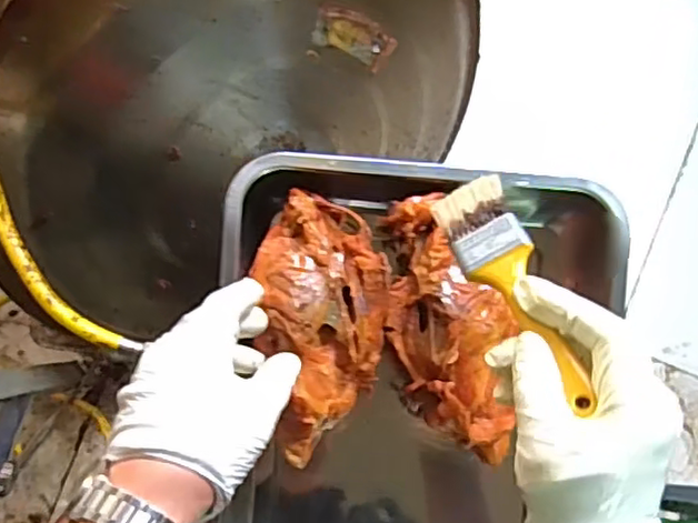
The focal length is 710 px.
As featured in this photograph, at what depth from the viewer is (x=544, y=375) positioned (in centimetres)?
37.2

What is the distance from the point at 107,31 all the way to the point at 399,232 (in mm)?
372

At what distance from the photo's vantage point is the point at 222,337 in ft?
1.329

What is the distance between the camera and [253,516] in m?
0.539

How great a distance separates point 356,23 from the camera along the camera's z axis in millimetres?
813

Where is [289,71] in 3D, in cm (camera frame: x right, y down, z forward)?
(-6.8, -20.8, 80.4)

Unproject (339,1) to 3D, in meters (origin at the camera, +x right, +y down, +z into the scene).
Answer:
(-0.012, -0.276, 0.789)

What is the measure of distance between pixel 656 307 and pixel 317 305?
0.957m

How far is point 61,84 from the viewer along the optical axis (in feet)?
2.306

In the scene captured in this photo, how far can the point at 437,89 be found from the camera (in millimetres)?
961

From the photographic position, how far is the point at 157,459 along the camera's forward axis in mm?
350

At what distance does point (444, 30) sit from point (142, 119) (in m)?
0.390

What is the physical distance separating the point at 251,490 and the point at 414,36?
0.585 m

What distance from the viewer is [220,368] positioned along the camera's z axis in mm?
395

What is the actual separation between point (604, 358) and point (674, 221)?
100.8cm

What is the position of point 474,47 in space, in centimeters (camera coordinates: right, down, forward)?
(16.6, -28.5, 99.1)

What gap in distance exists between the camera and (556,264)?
1.830 ft
